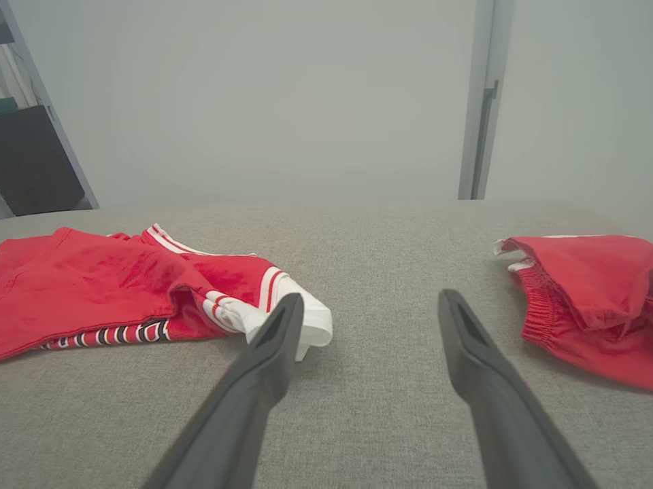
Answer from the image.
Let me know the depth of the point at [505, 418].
The photo places the point at [505, 418] at a depth of 2.3 inches.
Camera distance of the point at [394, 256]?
The point at [394, 256] appears at a camera distance of 13.9 inches.
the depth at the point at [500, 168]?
Looking through the camera, the point at [500, 168] is about 30.0 inches away.
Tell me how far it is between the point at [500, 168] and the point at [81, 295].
A string stretched from the point at [500, 168] to the point at [81, 295] would measure 31.6 inches.
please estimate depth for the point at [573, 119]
The estimated depth of the point at [573, 119] from the camera is 27.0 inches.
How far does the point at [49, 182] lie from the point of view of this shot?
The camera's distance to the point at [49, 182] comes out to 67.8 inches.
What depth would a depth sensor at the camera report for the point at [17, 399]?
Looking through the camera, the point at [17, 399] is about 10.0 inches away.
